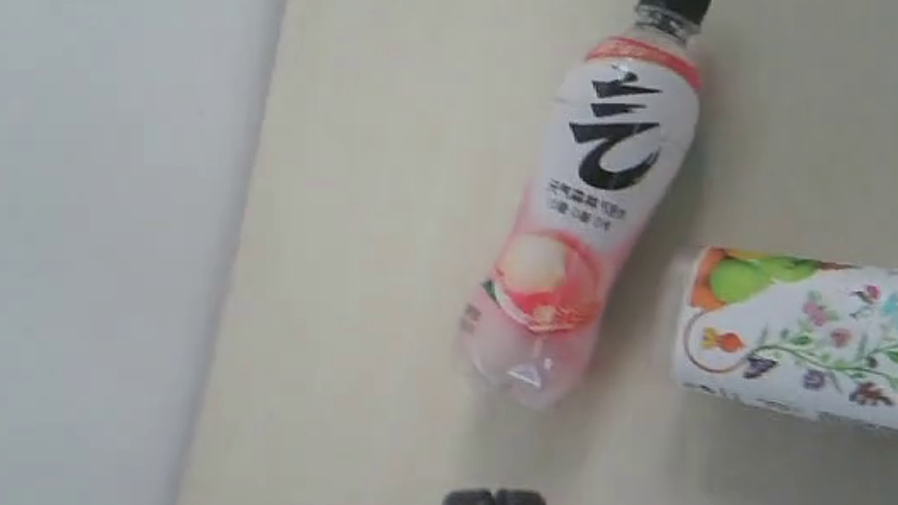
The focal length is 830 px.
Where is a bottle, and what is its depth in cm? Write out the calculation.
Location: (622, 126)
Endpoints: (541, 160), (652, 211)
Size in the image = sqrt((652 - 541)**2 + (211 - 160)**2) = 122 px
Actual size ~ 5.5 cm
Distance = focal length * actual size / size in the image = 830 * 5.5 / 122 = 37.4 cm
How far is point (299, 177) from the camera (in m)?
0.554
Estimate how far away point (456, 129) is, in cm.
48.4
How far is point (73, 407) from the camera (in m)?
0.520
